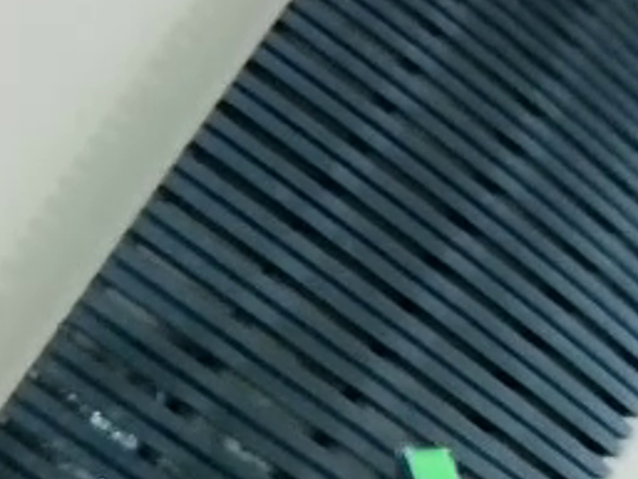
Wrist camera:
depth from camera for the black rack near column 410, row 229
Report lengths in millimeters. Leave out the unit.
273
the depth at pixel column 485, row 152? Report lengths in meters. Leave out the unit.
0.286
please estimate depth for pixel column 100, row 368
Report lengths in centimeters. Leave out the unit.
24.0
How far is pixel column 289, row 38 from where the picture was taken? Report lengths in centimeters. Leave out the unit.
27.1
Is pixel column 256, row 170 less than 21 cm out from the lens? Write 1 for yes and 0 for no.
0
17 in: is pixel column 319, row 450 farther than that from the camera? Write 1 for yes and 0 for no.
0
